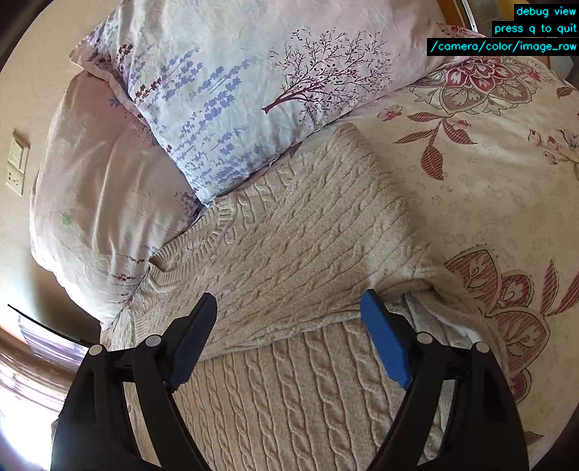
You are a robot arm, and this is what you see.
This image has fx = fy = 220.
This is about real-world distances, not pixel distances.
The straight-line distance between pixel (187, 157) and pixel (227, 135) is 0.061 m.
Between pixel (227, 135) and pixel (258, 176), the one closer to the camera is pixel (227, 135).
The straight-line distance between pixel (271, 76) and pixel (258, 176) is 0.123 m.
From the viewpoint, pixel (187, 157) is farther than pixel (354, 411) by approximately 0.140 m.
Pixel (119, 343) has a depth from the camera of 0.352 m.
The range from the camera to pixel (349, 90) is 0.176 m.
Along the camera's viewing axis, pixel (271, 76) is 0.169 m out.
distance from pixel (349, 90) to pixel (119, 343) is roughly 0.613 m
